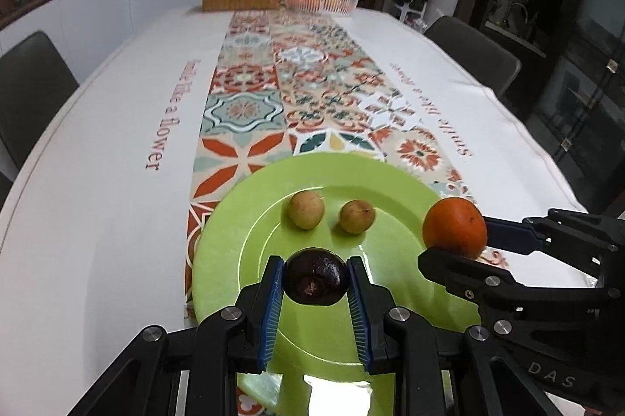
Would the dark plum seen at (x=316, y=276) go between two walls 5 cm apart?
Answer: Yes.
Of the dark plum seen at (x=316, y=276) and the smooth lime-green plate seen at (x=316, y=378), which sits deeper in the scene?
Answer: smooth lime-green plate
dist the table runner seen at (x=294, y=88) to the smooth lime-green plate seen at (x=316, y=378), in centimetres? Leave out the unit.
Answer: 34.2
